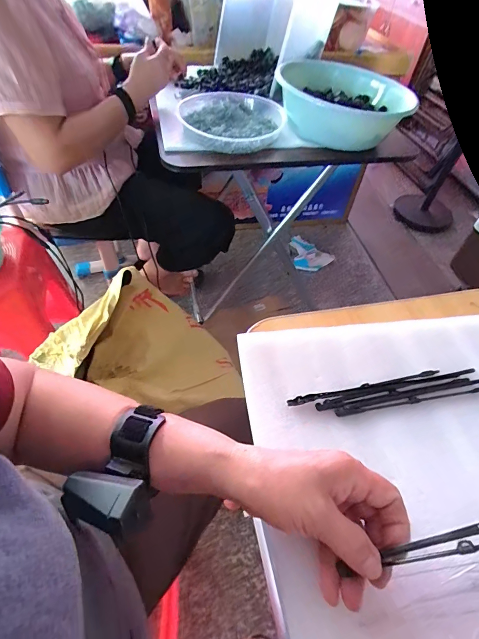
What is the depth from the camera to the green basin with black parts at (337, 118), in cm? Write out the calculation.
Edges: (274, 76), (419, 104)
True size parallel to the image plane ≈ 33.0 cm
Size in pixels = √((419 − 274)² + (104 − 76)²) = 148 px
Focal length ≈ 340 px
Depth = focal length × true size / size in pixels = 340 × 33.0 / 148 = 75.8 cm
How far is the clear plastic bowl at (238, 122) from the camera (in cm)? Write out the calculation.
Edges: (177, 118), (286, 118)
True size parallel to the image plane ≈ 23.4 cm
Size in pixels = 286 − 177 = 109 px
Depth = focal length × true size / size in pixels = 340 × 23.4 / 109 = 73.0 cm
